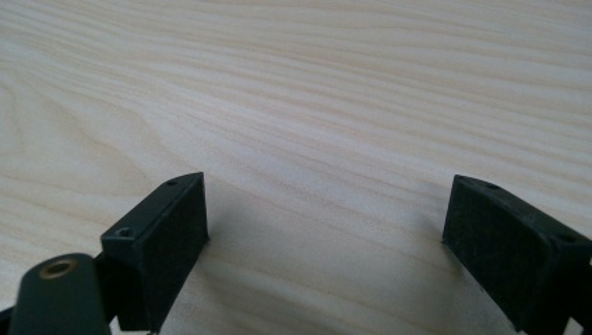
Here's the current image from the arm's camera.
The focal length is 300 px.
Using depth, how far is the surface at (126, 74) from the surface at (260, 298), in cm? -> Around 12 cm
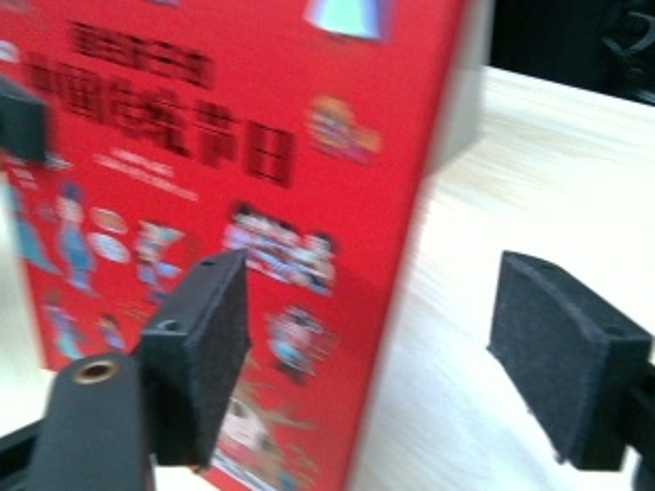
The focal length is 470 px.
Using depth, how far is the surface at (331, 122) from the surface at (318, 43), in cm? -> Around 2 cm
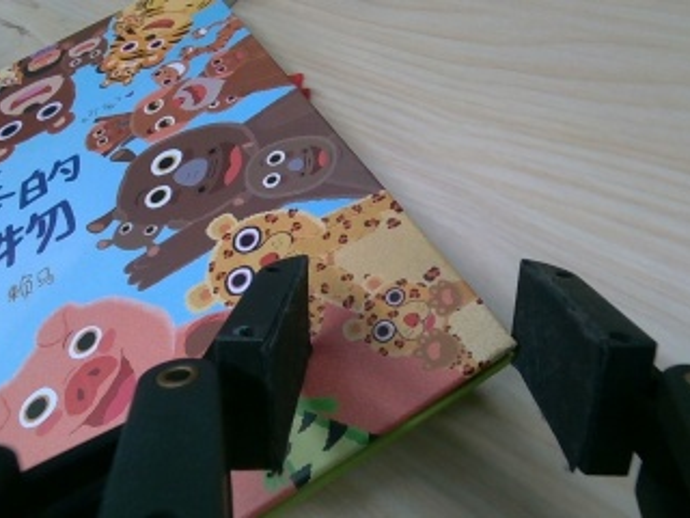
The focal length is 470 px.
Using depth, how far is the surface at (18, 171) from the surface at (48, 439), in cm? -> Around 15 cm
